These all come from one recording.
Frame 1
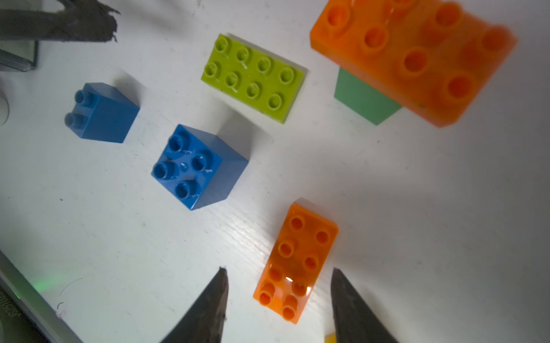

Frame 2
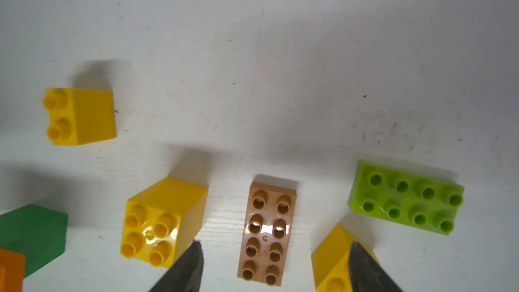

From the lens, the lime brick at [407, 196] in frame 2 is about 14 cm away.
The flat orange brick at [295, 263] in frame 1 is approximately 3 cm in width.
